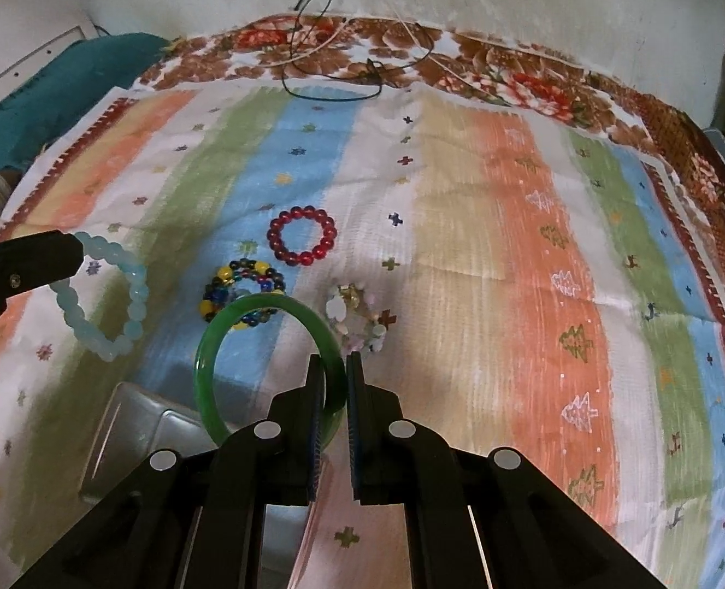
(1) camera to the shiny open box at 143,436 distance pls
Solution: 7.6 inches
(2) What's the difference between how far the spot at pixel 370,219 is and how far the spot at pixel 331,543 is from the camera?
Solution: 6.2 inches
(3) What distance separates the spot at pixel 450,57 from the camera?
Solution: 23.4 inches
